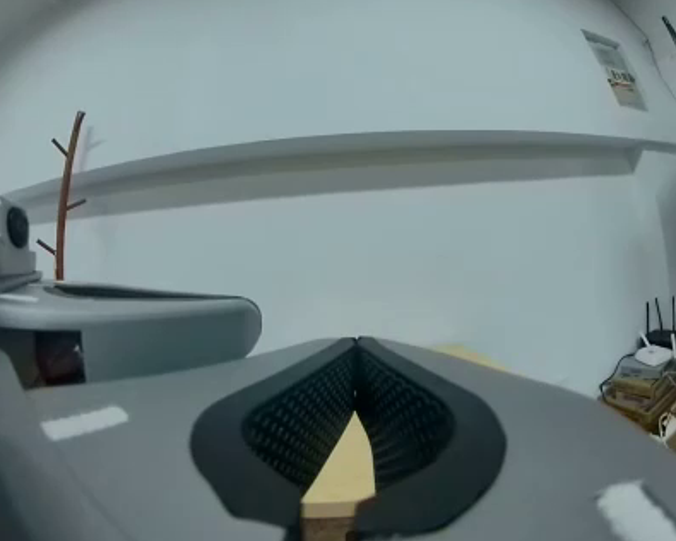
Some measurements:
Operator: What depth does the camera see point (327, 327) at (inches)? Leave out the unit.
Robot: 35.8
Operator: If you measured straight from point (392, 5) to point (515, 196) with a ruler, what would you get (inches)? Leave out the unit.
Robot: 39.1
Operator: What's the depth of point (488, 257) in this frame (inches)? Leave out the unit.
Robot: 34.8
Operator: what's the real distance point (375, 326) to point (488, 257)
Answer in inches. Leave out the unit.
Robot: 19.3
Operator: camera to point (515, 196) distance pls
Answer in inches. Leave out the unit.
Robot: 34.6
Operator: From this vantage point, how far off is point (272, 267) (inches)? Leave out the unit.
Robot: 36.0
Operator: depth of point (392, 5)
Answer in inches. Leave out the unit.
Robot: 28.8
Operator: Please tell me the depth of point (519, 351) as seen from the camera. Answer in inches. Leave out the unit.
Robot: 34.8
